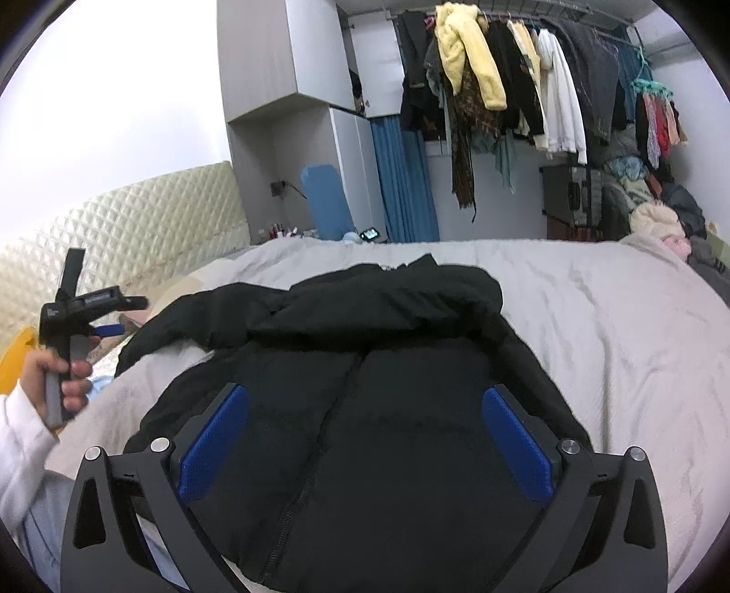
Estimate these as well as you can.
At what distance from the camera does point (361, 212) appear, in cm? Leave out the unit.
178.1
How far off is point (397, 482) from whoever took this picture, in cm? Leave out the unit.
18.4
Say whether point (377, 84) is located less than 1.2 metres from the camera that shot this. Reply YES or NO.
NO
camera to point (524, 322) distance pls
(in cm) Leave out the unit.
45.2
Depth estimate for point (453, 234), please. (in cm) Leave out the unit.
230.7
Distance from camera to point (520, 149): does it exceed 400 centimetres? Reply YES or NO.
NO
